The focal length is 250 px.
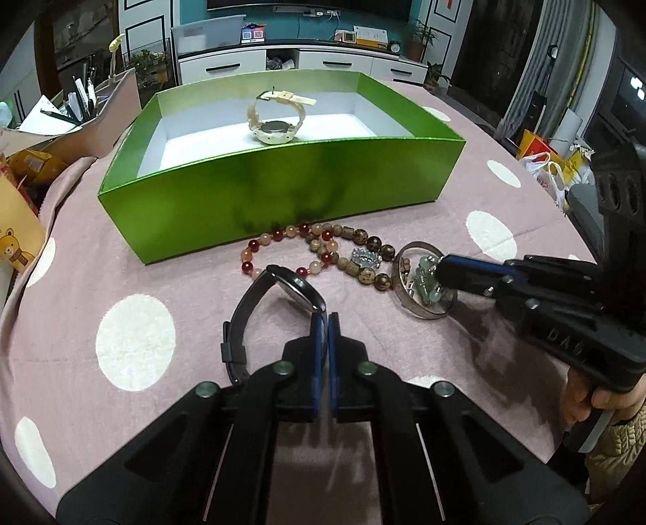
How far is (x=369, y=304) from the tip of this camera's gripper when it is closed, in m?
0.044

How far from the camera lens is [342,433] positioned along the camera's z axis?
4.39 inches

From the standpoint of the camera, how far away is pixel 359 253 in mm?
177

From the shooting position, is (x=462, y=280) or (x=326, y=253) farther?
(x=326, y=253)

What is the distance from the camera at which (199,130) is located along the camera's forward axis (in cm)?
26.6

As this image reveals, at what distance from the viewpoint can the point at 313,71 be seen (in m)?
0.257

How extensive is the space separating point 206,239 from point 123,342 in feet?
0.321

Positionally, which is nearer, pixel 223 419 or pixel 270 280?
pixel 223 419

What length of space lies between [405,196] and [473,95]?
3076mm

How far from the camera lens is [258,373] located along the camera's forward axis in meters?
0.075

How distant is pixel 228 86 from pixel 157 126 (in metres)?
0.099

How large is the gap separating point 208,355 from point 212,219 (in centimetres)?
8.7

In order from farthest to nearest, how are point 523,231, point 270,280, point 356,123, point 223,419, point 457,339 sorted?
1. point 356,123
2. point 523,231
3. point 457,339
4. point 270,280
5. point 223,419

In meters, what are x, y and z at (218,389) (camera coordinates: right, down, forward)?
(-0.034, 0.043, 0.066)

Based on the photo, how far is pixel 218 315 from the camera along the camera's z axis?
0.144 meters

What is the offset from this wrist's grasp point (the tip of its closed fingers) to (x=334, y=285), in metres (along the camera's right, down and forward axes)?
(0.008, -0.015, 0.036)

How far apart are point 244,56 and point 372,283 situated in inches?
70.59

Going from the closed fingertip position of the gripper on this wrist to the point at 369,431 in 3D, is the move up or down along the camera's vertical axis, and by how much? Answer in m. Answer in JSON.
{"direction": "down", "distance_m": 0.064}

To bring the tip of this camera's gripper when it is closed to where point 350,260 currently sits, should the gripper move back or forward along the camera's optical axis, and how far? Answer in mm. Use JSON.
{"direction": "forward", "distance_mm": 47}

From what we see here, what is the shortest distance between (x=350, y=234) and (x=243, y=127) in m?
0.215

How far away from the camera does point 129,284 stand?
0.476ft

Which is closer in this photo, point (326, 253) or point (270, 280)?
point (270, 280)

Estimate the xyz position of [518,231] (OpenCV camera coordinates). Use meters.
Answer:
(0.235, -0.029, 0.230)

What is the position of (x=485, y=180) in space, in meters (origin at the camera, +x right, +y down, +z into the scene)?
(0.226, -0.105, 0.281)

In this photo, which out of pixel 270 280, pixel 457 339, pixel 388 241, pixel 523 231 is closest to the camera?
pixel 270 280

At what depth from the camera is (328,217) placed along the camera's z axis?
0.634 feet

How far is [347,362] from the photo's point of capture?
8.6 cm
